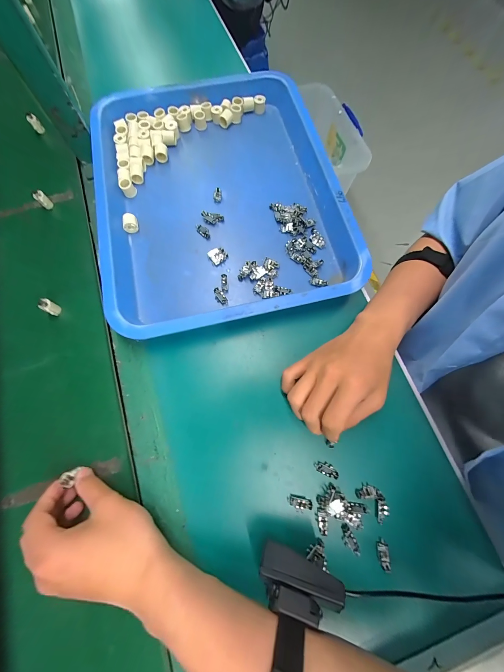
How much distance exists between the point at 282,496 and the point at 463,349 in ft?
0.841

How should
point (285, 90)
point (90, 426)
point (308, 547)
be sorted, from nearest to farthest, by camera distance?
point (308, 547)
point (90, 426)
point (285, 90)

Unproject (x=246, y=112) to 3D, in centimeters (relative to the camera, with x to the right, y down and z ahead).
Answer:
(-1.0, -40.6, 44.1)

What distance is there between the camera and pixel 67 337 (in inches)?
12.85

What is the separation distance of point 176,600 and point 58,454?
0.674ft

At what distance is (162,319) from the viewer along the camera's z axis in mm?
325

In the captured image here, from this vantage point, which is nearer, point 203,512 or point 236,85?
point 203,512

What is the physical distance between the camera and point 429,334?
1.042 ft

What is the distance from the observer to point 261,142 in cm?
45.4

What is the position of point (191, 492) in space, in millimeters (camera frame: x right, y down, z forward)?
(-68, 176, 273)

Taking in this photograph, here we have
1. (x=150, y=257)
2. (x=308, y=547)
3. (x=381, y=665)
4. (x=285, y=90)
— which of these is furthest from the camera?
(x=285, y=90)

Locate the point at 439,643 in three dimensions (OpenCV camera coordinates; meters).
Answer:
(0.182, 0.299, 0.236)

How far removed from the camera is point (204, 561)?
0.809ft

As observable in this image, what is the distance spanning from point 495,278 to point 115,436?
442 mm

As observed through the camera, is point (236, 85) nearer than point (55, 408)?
No

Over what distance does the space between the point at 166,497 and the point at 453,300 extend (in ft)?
1.282

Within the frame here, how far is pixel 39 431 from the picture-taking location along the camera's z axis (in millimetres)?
289

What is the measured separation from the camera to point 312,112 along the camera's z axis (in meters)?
1.082

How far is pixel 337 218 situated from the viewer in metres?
0.351

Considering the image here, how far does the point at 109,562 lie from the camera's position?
0.198m

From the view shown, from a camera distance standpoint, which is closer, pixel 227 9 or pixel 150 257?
pixel 150 257

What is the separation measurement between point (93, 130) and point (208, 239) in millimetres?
278

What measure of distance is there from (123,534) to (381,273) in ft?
4.337
